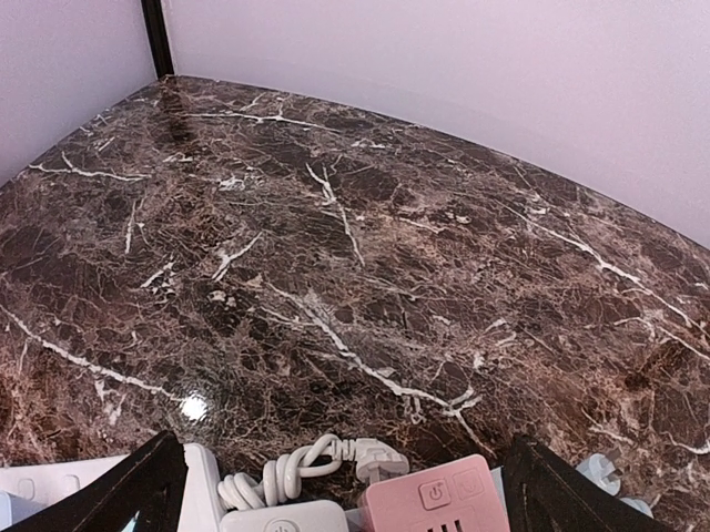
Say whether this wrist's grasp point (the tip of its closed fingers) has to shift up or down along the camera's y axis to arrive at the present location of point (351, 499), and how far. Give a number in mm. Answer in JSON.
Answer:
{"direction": "down", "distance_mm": 99}

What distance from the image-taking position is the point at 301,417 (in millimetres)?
252

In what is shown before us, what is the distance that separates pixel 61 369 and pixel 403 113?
547 millimetres

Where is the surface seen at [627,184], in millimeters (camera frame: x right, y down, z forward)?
(404, -118, 432)

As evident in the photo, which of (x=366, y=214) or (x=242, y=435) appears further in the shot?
(x=366, y=214)

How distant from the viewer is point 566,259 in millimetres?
357

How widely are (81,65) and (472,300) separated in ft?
2.49

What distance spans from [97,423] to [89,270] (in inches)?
6.61

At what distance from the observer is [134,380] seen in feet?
0.86

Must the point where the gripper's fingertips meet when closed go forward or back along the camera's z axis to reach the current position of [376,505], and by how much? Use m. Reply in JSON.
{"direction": "forward", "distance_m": 0.048}

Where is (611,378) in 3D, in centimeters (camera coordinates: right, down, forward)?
(23.5, 9.8, 26.8)

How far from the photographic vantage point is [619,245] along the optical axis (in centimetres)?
37.6

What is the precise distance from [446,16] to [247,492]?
54.4cm

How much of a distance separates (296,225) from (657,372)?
38.9 centimetres

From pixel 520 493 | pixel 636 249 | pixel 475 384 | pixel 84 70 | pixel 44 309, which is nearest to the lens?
pixel 520 493

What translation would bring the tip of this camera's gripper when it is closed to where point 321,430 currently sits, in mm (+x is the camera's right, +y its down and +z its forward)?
(-17, 61, 153)

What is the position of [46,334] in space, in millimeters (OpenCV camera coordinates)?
(-283, 63, 280)

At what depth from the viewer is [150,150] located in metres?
0.47

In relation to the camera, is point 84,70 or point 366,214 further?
point 84,70

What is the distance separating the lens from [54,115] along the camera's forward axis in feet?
1.71

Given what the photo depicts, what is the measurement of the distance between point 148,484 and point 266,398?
0.636ft

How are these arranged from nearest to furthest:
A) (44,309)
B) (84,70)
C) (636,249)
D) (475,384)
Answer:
1. (475,384)
2. (44,309)
3. (636,249)
4. (84,70)

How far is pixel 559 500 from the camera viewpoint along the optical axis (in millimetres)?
63

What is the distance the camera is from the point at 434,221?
0.39 meters

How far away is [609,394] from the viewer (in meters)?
0.26

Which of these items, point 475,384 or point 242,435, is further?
point 475,384

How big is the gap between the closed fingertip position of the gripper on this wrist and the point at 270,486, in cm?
13.1
